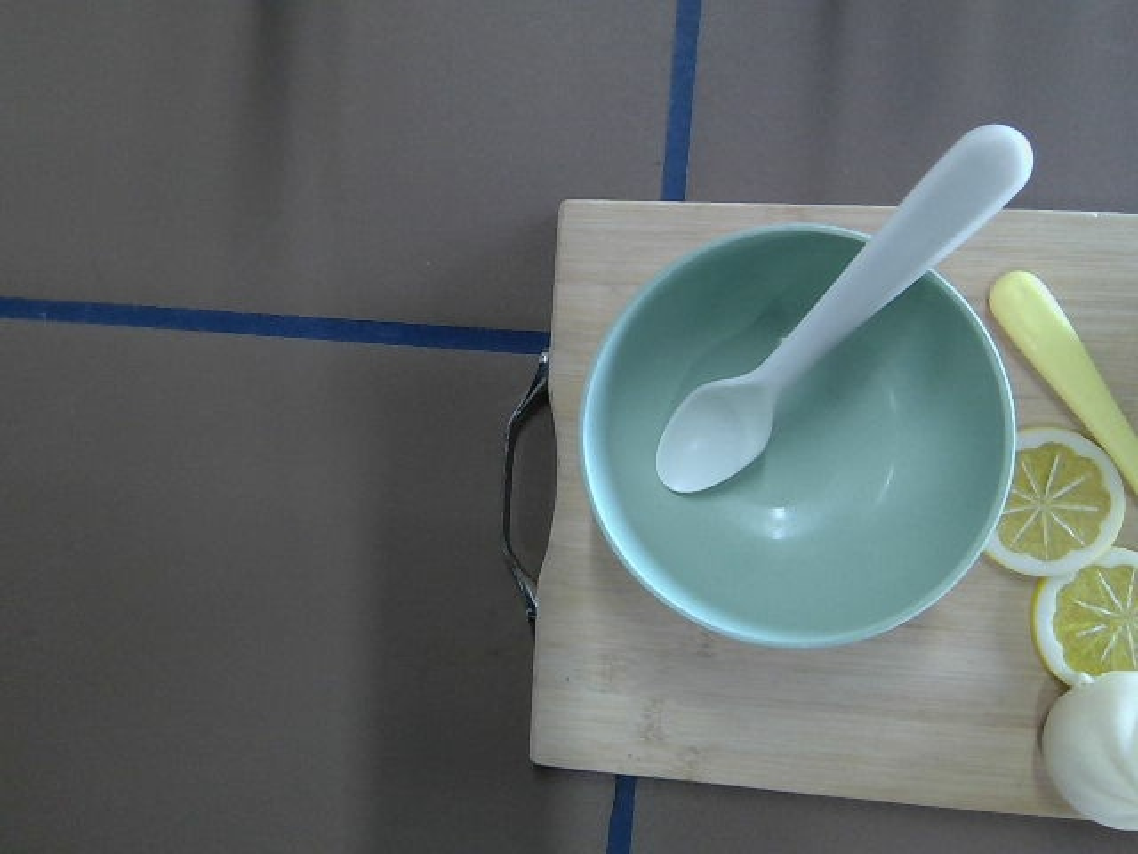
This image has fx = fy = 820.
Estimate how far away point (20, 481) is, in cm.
38.9
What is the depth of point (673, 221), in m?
0.338
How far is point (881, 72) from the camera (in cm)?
34.1
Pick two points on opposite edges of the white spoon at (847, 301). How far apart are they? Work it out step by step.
True size ≈ 16.1 cm
Edge pixels: (665, 484), (1017, 132)
Size in pixels = √((1017 - 665)² + (484 - 132)²) = 498 px
